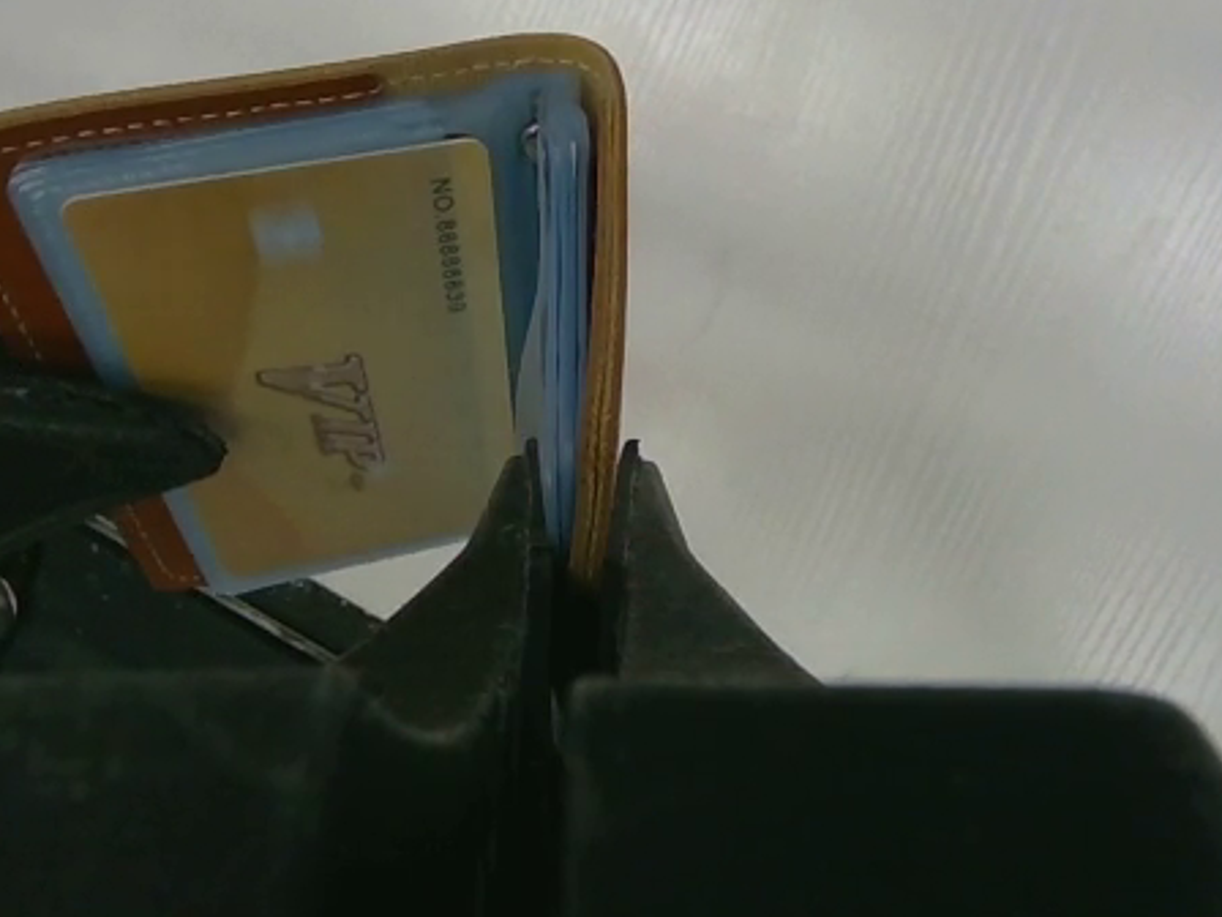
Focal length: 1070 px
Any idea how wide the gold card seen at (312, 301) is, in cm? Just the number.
5.1

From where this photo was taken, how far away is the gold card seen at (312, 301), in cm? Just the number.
15.3

